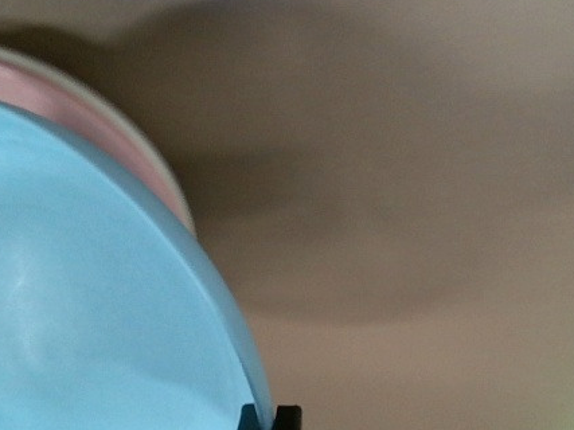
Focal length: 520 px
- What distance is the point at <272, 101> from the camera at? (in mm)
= 240
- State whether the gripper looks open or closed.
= The gripper looks nearly closed, with its two dark tips on either side of the blue dish's rim.
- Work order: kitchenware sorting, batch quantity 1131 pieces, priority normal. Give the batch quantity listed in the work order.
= The batch quantity is 1131 pieces.
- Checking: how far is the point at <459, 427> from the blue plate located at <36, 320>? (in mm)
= 305
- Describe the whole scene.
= A light blue, rounded dish fills the lower left, with a pink one partly visible behind it. Two small dark gripper tips sit at the blue dish's rim near the bottom edge. The rest of the view is a plain brownish surface with soft shadows.
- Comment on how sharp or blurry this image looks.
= The image is soft and somewhat blurry, with little fine detail.
